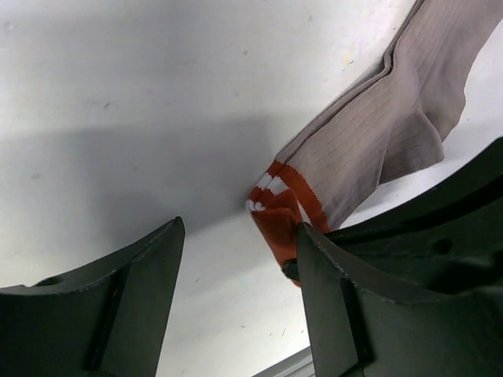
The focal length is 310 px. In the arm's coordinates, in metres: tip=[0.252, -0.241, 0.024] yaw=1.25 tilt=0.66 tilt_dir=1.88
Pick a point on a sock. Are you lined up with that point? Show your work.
Sock: at (381, 133)
Going straight down, the gripper lands at: (222, 210)
Error right in the picture ≈ 0.114 m
Error up in the picture ≈ 0.024 m
Picture right, in the arm's axes = (cos(yaw), sin(yaw)) = (cos(1.25), sin(1.25)) = (0.315, 0.949)
Picture up, in the arm's axes = (-sin(yaw), cos(yaw)) = (-0.949, 0.315)
Move = error right × picture right + error up × picture up = 0.114 × (0.315, 0.949) + 0.024 × (-0.949, 0.315) = (0.013, 0.116) m
Target = tip + move = (0.252, -0.241) + (0.013, 0.116) = (0.265, -0.125) m
Length of the move = √(0.013² + 0.116²) = 0.117 m
Lined up (within 0.02 m)? 0.117 ≥ 0.02, so no
